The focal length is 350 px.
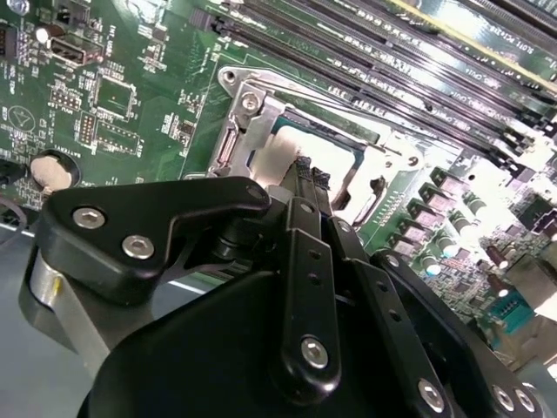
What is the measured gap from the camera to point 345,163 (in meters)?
0.16

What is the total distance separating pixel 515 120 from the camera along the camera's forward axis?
0.15 metres

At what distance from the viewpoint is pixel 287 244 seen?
0.09 meters

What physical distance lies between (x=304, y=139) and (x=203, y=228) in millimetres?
74

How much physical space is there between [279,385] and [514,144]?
0.15 m

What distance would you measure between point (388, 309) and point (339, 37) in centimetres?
10.7

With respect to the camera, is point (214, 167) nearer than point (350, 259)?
No

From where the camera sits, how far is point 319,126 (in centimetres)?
15.5

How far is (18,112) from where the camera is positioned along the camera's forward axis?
161 mm

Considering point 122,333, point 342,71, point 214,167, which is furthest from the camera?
point 214,167

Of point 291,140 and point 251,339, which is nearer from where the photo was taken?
point 251,339

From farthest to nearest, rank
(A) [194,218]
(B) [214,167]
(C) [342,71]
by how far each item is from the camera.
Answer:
(B) [214,167]
(C) [342,71]
(A) [194,218]

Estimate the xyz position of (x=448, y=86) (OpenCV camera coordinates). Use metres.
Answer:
(0.073, -0.051, 0.146)

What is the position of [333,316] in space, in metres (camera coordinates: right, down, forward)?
(0.012, 0.023, 0.073)

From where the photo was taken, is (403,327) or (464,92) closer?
(403,327)

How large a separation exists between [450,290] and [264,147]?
0.14 meters

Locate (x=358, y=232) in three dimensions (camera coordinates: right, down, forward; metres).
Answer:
(0.044, 0.014, 0.190)

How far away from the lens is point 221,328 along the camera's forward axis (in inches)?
2.65

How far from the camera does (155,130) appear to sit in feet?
0.53

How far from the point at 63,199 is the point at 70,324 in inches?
1.02

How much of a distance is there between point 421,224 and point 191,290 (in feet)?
0.44

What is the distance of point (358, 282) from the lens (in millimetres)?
93

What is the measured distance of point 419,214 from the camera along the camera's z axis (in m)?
0.17
